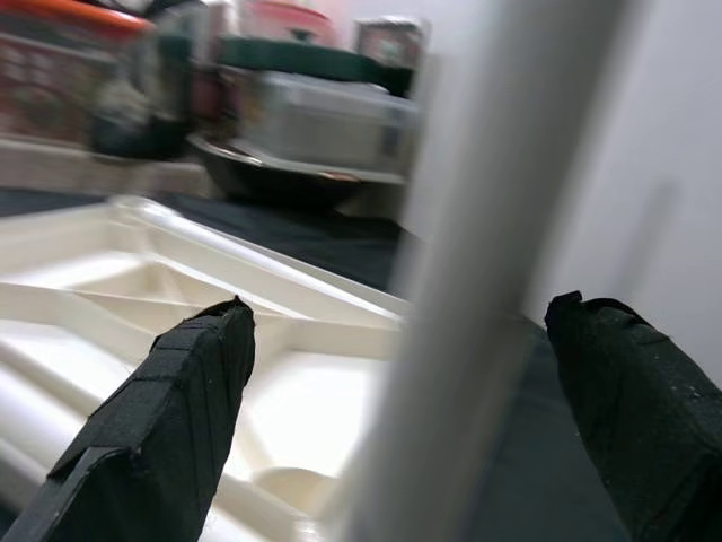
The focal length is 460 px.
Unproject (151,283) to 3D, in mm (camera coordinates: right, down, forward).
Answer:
(-178, 17, 386)

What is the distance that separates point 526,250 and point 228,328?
58mm

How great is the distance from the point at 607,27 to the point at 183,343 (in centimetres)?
8.8

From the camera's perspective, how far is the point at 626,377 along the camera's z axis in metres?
0.075

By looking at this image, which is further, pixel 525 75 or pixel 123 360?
pixel 123 360

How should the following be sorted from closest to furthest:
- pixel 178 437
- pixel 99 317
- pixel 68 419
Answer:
pixel 178 437, pixel 68 419, pixel 99 317

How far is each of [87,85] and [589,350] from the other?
3.327ft

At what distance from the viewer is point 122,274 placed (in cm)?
37.7

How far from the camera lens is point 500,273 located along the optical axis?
0.265ft

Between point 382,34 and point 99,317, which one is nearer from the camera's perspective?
point 99,317

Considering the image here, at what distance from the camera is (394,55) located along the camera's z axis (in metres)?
0.905

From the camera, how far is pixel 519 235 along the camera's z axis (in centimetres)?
8.0

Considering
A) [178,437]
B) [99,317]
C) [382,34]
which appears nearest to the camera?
[178,437]

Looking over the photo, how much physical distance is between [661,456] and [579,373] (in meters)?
0.023

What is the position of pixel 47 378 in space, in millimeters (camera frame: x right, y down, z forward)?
(-152, 56, 219)

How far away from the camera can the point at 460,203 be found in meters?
0.080

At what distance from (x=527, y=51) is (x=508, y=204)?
25 mm

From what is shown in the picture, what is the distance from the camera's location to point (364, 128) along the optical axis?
30.01 inches

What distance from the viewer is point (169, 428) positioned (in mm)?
64

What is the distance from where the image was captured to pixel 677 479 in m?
0.064

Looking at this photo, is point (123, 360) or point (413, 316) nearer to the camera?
point (413, 316)

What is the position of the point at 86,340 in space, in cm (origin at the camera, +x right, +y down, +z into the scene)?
(-16.6, 4.6, 27.2)

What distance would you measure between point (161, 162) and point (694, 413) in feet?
3.198
